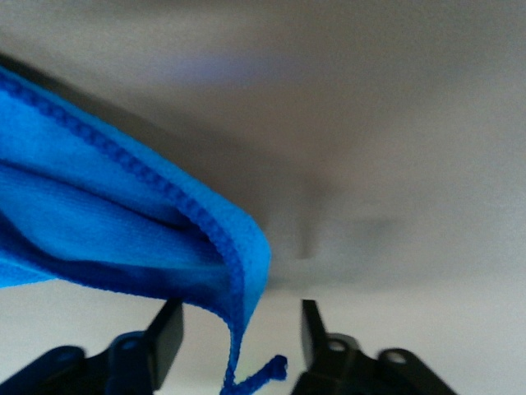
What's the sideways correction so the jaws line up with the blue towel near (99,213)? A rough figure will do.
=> Left: 5 centimetres.
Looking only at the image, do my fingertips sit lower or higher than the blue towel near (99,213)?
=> Lower.
